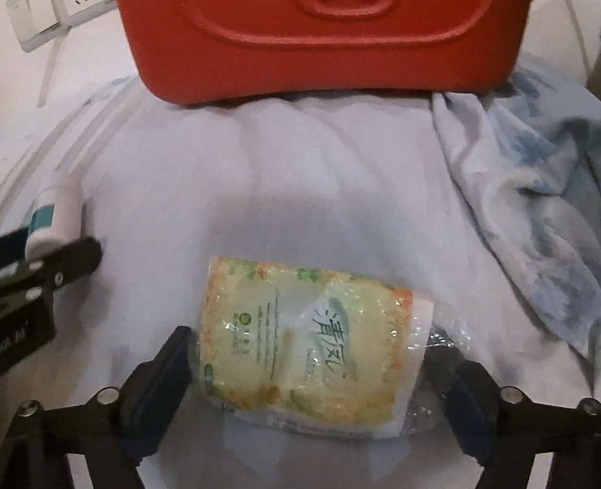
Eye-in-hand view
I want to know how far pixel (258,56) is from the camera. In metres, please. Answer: Around 0.167 metres.
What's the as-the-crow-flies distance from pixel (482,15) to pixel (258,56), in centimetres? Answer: Around 14.6 centimetres.
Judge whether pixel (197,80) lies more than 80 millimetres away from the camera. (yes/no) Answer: Yes.
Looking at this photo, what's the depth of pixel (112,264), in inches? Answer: Around 5.5 inches.
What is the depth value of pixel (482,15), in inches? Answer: Around 5.2 inches.
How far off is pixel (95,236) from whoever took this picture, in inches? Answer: Around 6.0 inches.
